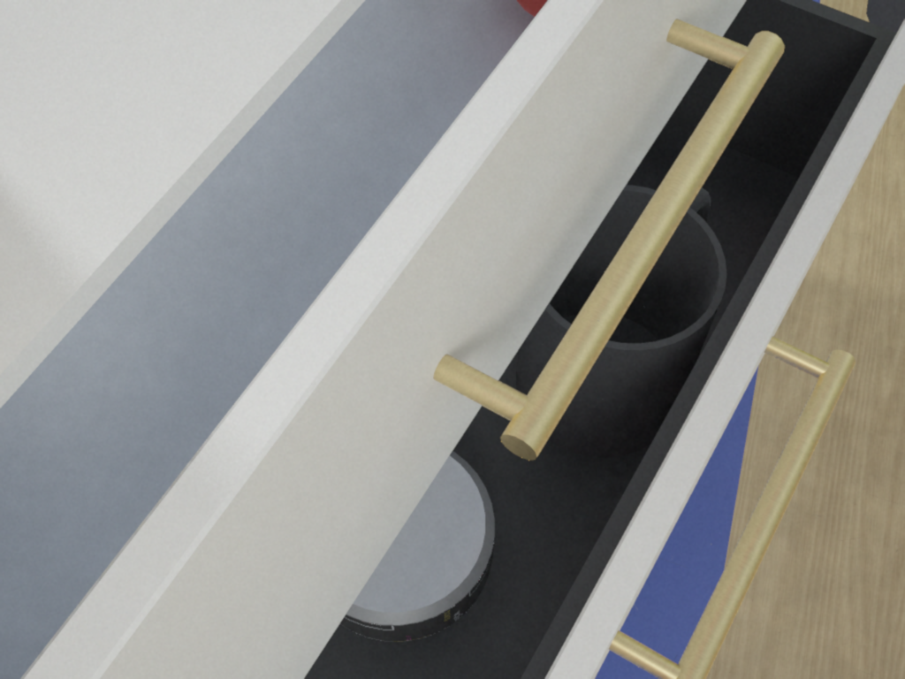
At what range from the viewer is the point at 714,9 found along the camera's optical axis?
0.406m

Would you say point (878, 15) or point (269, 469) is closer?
point (269, 469)

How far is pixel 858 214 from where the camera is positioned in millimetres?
1710

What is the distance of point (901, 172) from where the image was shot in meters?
1.750

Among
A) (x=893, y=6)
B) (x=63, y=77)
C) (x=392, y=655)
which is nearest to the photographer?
(x=63, y=77)

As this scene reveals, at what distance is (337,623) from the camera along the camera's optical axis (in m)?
0.326

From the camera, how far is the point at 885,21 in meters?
0.720

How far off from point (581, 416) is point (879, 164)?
1464 mm

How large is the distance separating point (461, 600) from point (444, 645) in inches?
1.25

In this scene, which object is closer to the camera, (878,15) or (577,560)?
(577,560)

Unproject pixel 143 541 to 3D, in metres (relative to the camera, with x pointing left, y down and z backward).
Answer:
(0.058, 0.038, -0.202)

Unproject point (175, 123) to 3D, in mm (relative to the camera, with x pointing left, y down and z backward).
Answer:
(61, -48, -240)

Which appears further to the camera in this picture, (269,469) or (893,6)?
(893,6)

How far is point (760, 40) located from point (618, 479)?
226mm

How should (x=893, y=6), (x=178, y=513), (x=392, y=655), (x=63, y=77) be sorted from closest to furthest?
(x=178, y=513) < (x=63, y=77) < (x=392, y=655) < (x=893, y=6)

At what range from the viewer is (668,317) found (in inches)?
20.34

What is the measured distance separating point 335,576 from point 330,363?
0.324 feet

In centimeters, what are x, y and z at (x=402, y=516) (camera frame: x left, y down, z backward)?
(1.6, 5.5, -33.7)

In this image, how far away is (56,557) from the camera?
338 mm

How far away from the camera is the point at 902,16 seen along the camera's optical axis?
2.326 ft

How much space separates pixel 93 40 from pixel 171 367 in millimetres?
143

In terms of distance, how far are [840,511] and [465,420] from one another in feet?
4.087

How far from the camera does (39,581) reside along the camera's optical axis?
33.5cm
